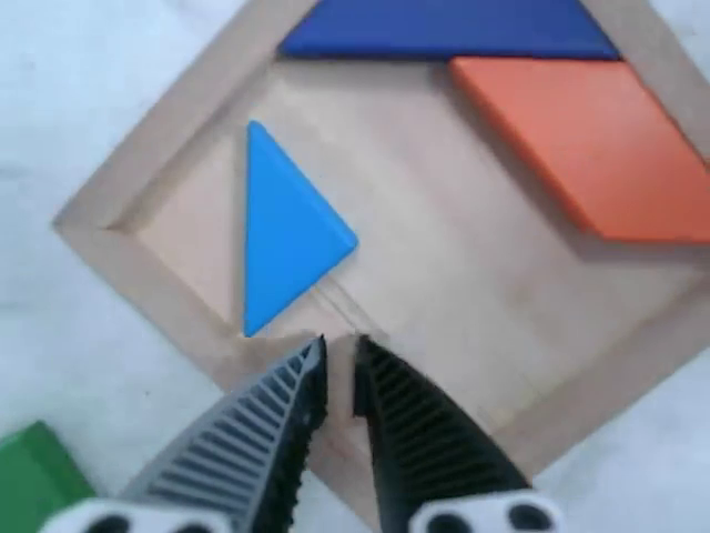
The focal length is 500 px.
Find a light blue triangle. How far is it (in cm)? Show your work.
Position in the image: (287, 228)
Edge pixels: (244, 228), (354, 232)
Size in the image = √((354 − 244)² + (232 − 228)²) = 110 px
Real size ≈ 2.5 cm
Depth = focal length × real size / size in the image = 500 × 2.5 / 110 = 11.4 cm
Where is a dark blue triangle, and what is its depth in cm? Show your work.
Position in the image: (444, 27)
Edge pixels: (292, 30), (601, 30)
Size in the image = 601 − 292 = 309 px
Real size ≈ 6.0 cm
Depth = focal length × real size / size in the image = 500 × 6.0 / 309 = 9.7 cm
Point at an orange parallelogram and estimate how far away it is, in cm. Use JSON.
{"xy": [588, 146], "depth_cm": 10.2}
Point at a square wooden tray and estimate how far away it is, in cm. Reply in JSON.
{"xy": [145, 278], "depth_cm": 12.1}
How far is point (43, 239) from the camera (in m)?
0.12
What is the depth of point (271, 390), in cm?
10.2
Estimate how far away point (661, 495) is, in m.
0.13
